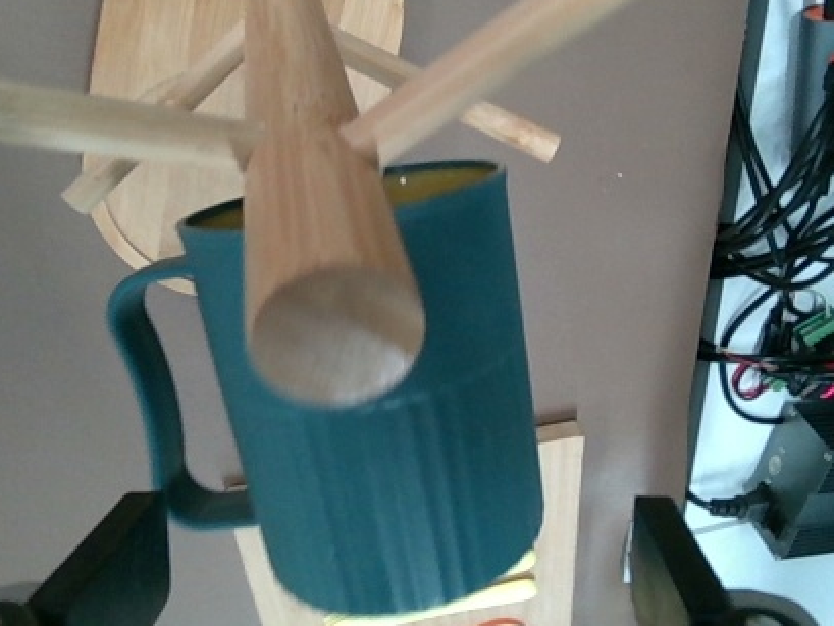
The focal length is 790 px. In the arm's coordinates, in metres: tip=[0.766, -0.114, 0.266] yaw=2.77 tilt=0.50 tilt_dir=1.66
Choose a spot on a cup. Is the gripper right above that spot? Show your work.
Cup: at (402, 490)
Spot straight below the gripper: (391, 507)
Error right in the picture ≈ 0.003 m
Error up in the picture ≈ 0.003 m
Picture right, in the arm's axes = (cos(yaw), sin(yaw)) = (cos(2.77), sin(2.77)) = (-0.932, 0.363)
Picture up, in the arm's axes = (-sin(yaw), cos(yaw)) = (-0.363, -0.932)
Move = error right × picture right + error up × picture up = 0.003 × (-0.932, 0.363) + 0.003 × (-0.363, -0.932) = (-0.004, -0.002) m
New position = tip + move = (0.766, -0.114) + (-0.004, -0.002) = (0.762, -0.116) m
Length of the move = √((-0.004)² + (-0.002)²) = 0.004 m
Lined up (within 0.02 m)? 0.004 < 0.02, so yes
